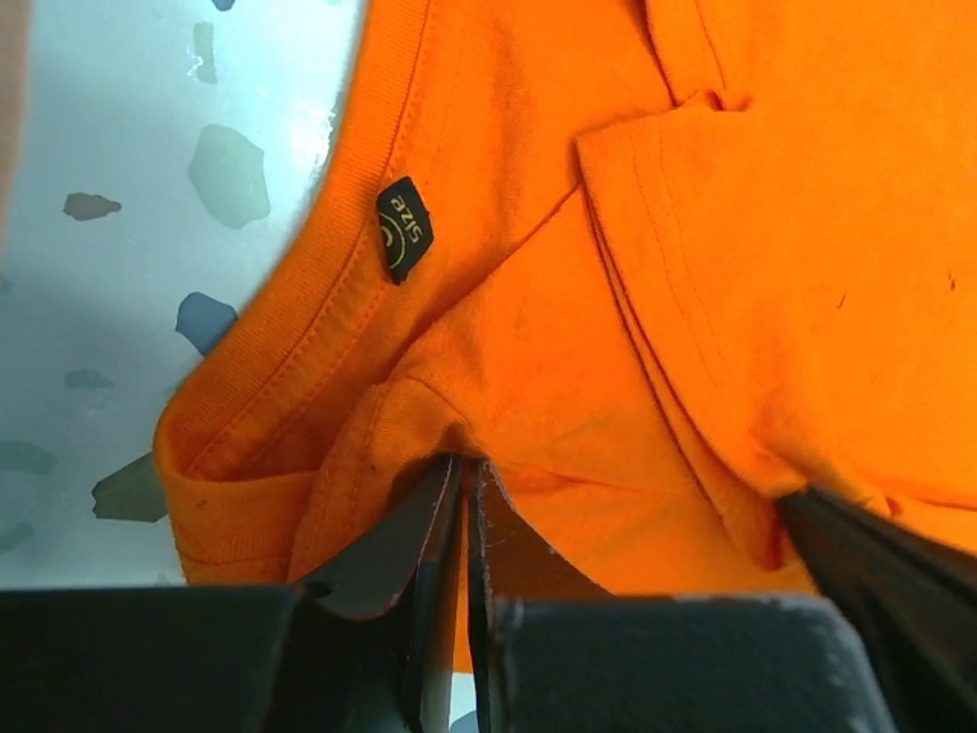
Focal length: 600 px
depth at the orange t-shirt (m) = 0.17
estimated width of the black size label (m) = 0.01
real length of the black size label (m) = 0.02
